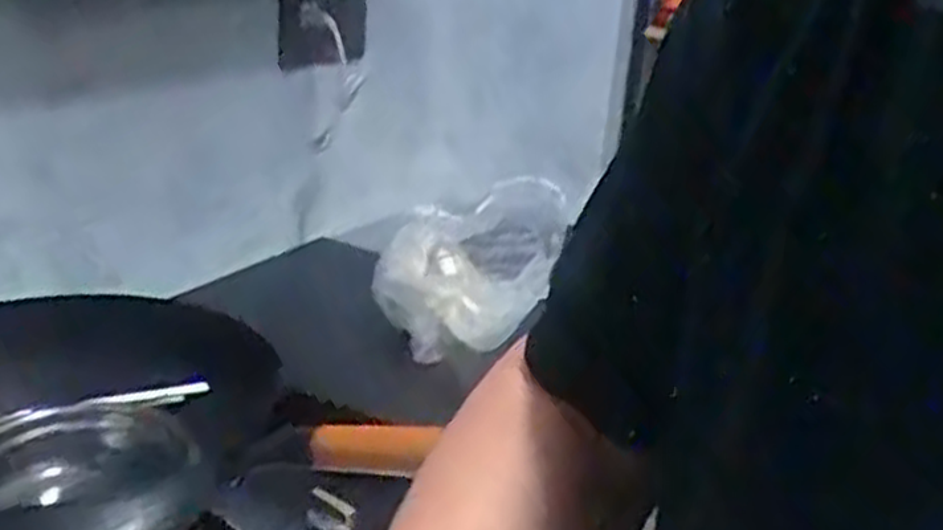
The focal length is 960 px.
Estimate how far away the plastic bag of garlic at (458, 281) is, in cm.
96.0
